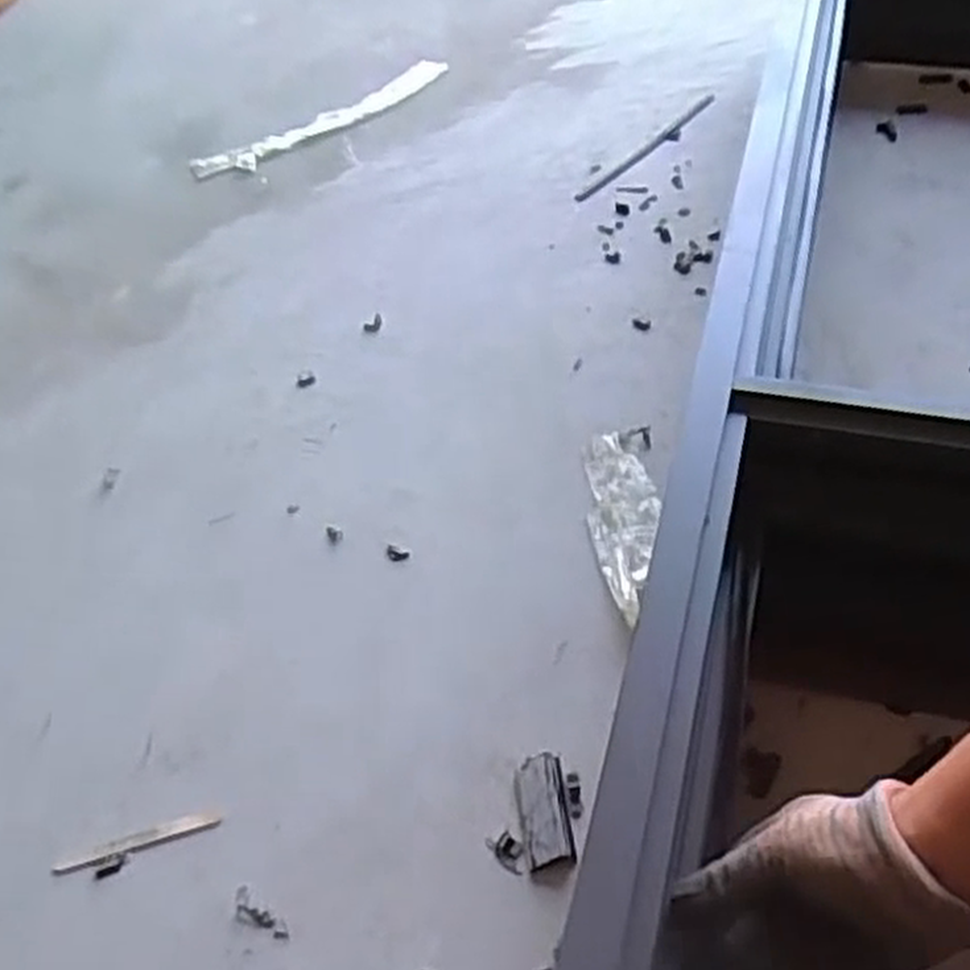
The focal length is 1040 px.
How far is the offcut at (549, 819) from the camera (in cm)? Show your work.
Opposite edges: (539, 752), (553, 866)
Physical size ≈ 7.7 cm
Apparent size = √((553 − 539)² + (866 − 752)²) = 115 px
Depth = focal length × physical size ÷ apparent size = 1040 × 7.7 ÷ 115 = 69.6 cm
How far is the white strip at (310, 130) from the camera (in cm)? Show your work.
Opposite edges: (194, 179), (449, 68)
Physical size ≈ 35.7 cm
Apparent size = √((449 − 194)² + (179 − 68)²) = 278 px
Depth = focal length × physical size ÷ apparent size = 1040 × 35.7 ÷ 278 = 133.6 cm
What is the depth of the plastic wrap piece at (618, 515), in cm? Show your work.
Opposite edges: (599, 434), (634, 628)
Physical size ≈ 16.4 cm
Apparent size = √((634 − 599)² + (628 − 434)²) = 197 px
Depth = focal length × physical size ÷ apparent size = 1040 × 16.4 ÷ 197 = 86.6 cm
